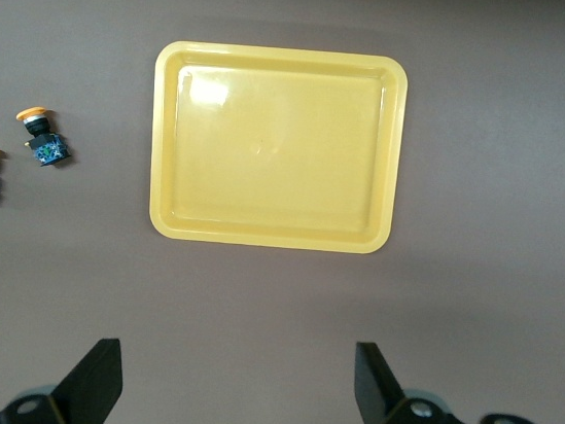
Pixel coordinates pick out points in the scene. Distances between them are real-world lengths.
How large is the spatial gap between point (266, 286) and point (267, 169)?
17.2cm

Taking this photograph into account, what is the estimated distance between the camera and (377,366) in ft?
0.421

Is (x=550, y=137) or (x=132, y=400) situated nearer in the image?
(x=550, y=137)

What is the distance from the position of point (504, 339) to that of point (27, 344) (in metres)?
0.726

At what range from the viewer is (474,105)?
0.557 m

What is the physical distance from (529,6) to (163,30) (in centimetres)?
49.8

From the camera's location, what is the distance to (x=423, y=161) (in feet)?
1.860

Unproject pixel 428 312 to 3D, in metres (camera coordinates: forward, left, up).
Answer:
(0.598, -0.216, -0.149)

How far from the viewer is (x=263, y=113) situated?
0.555m

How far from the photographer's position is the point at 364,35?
542mm

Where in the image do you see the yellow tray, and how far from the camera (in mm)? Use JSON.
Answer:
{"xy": [168, 142], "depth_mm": 547}

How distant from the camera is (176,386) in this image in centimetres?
61.0

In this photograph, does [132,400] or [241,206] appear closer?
[241,206]

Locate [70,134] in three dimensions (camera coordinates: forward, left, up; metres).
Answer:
(0.556, 0.304, 0.111)

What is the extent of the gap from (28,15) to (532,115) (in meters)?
0.715

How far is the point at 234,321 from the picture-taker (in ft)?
1.958

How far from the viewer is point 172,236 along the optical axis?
0.552 meters
